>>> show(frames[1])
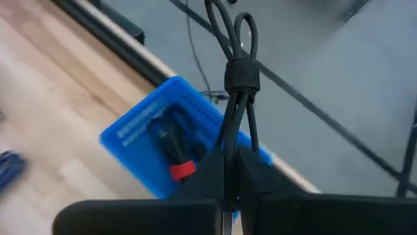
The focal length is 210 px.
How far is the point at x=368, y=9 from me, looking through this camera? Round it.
approx. 2.2 metres
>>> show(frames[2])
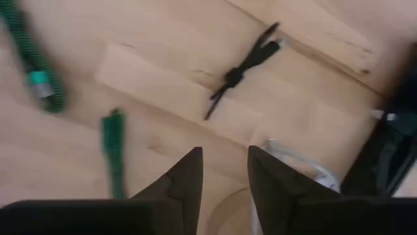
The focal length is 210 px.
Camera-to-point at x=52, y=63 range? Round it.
approx. 0.2 metres
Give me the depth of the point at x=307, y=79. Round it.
approx. 0.3 metres
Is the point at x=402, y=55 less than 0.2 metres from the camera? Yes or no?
no
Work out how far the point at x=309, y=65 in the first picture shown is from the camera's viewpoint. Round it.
approx. 1.7 metres
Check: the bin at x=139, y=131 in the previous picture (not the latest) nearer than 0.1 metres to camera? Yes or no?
no
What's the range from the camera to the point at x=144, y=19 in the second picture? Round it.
approx. 0.2 metres
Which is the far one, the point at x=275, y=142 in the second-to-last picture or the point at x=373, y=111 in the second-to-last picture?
the point at x=373, y=111 in the second-to-last picture
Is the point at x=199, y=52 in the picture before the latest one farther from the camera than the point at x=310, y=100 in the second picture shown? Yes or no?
yes
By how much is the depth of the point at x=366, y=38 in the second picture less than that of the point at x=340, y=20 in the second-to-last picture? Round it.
1.8 metres
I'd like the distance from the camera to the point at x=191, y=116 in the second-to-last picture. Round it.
approx. 0.3 metres
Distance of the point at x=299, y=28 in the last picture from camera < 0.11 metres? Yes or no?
no
